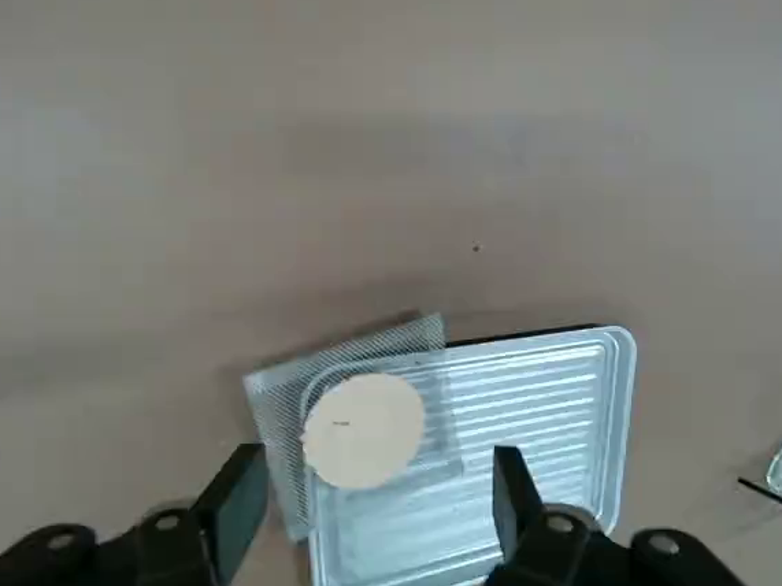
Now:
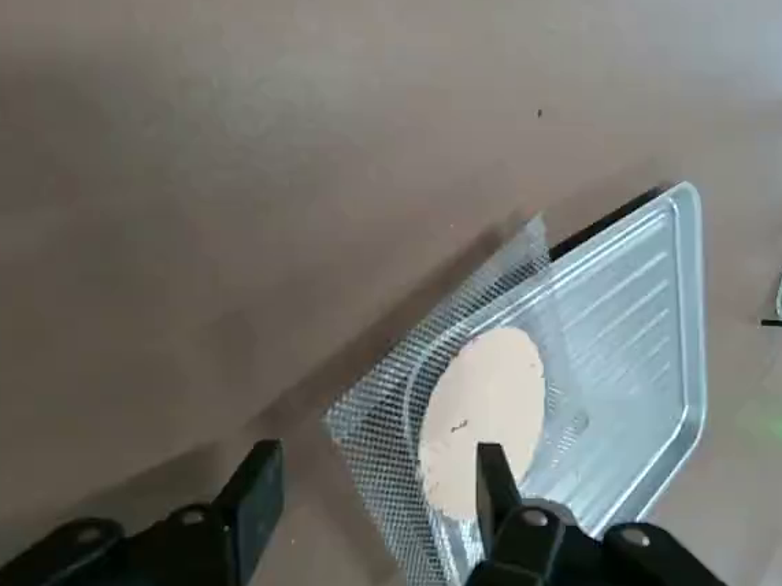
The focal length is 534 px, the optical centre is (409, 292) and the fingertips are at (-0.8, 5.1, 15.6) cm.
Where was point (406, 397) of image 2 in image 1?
[306, 391]
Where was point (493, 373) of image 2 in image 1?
[376, 402]
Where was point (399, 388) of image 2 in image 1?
[300, 383]
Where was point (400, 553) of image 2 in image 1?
[279, 484]
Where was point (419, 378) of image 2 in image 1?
[318, 384]
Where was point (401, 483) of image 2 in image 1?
[290, 439]
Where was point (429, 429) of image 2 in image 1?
[315, 415]
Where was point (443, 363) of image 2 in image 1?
[336, 381]
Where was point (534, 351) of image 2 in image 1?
[420, 403]
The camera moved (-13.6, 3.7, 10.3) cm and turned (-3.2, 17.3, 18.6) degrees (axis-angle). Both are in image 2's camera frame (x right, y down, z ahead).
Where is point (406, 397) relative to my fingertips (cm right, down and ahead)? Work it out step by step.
In image 1: (306, 391)
Lens distortion: small
With the camera's turn undone = (306, 391) rotated by (3.2, -17.3, -18.6) degrees = (166, 427)
Parallax in x = 166 - 406 = -240 px
Pixels from centre = 166 - 409 = -243 px
Depth = (focal length * move right - pixels from centre * move ahead) / parallax = (534 * (-13.6) - (-243) * 10.3) / (-240) = (-7262.4 - (-2502.9)) / (-240) = -4759.5 / (-240) = 19.8 cm
Right of the camera = (x - centre x) * depth / focal length = (406 - 409) * 19.8 / 534 = -0.1 cm
Down from the camera = (y - centre y) * depth / focal length = (397 - 292) * 19.8 / 534 = 3.9 cm
From the fingertips = (right, down, depth) - fingertips = (-0.1, 3.9, 19.8) - (-0.8, 5.1, 15.6) = (0.7, -1.2, 4.2) cm
Between the fingers? no
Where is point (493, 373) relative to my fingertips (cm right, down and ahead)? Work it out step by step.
In image 1: (376, 402)
Lens distortion: small
With the camera's turn undone = (376, 402) rotated by (3.2, -17.3, -18.6) degrees = (245, 409)
Parallax in x = 245 - 493 = -248 px
Pixels from centre = 245 - 409 = -164 px
Depth = (focal length * move right - pixels from centre * move ahead) / parallax = (534 * (-13.6) - (-164) * 10.3) / (-248) = (-7262.4 - (-1689.2)) / (-248) = -5573.2 / (-248) = 22.5 cm
Right of the camera = (x - centre x) * depth / focal length = (493 - 409) * 22.5 / 534 = 3.5 cm
Down from the camera = (y - centre y) * depth / focal length = (373 - 292) * 22.5 / 534 = 3.4 cm
From the fingertips = (right, down, depth) - fingertips = (3.5, 3.4, 22.5) - (-0.8, 5.1, 15.6) = (4.3, -1.7, 6.9) cm
Between the fingers? no
